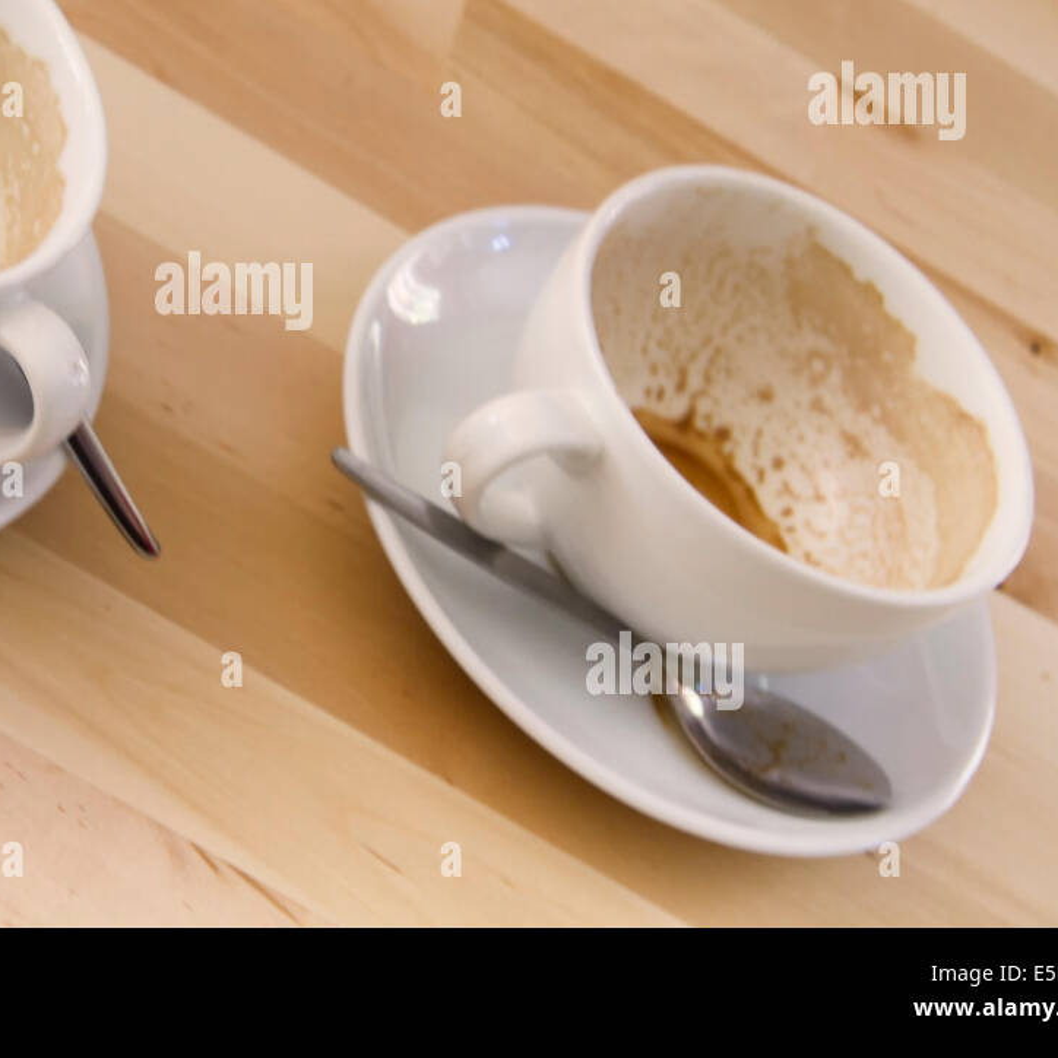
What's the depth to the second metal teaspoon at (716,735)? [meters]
The camera is separated from the second metal teaspoon at (716,735) by 0.436 meters.
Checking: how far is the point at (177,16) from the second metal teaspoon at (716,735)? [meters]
The actual distance between the point at (177,16) and the second metal teaspoon at (716,735) is close to 0.191 meters.
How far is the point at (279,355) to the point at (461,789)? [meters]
Taking depth into account, the point at (279,355) and the point at (461,789) are 0.097 meters apart.
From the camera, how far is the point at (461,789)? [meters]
The point at (461,789) sits 0.426 meters from the camera.
